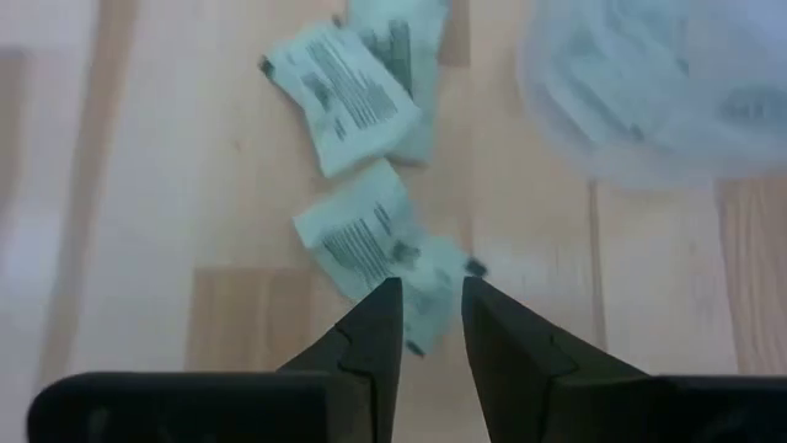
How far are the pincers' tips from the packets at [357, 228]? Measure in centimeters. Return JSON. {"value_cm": 3.2}
